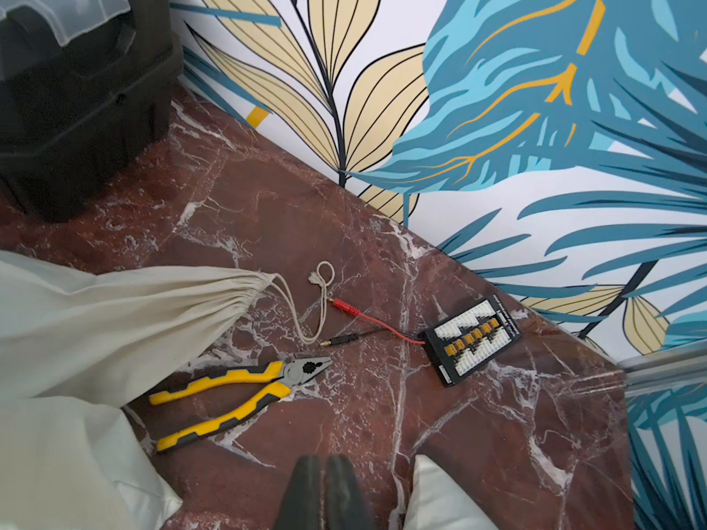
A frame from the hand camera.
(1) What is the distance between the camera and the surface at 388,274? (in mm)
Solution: 493 mm
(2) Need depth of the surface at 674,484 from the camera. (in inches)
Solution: 20.7 in
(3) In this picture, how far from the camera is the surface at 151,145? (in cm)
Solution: 42.6 cm
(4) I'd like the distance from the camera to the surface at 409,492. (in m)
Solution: 0.383 m
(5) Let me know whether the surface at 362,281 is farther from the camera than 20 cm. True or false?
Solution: True
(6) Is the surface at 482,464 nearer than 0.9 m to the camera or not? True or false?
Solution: True
